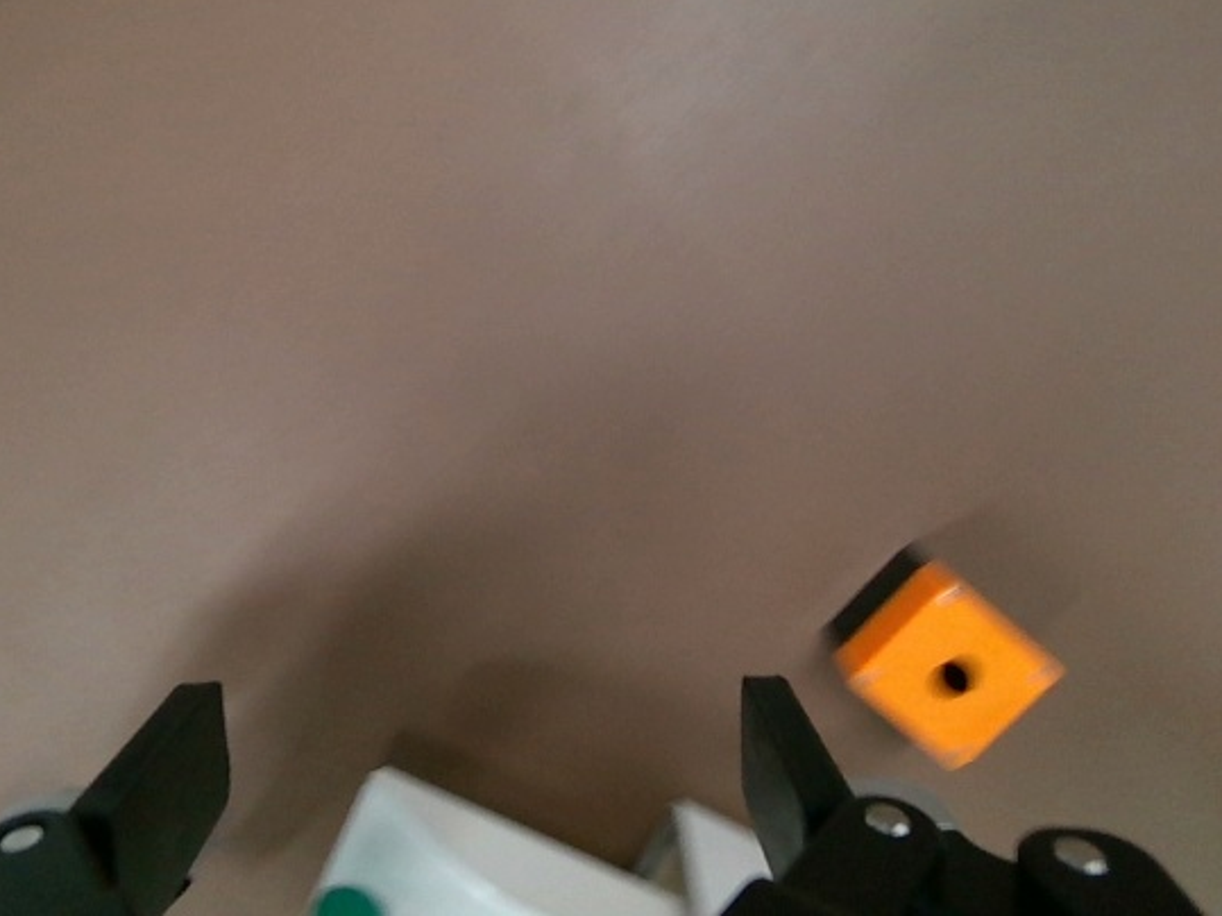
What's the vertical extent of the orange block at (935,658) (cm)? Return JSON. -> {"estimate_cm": 5.9}
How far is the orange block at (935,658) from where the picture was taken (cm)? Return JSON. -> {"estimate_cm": 46.2}
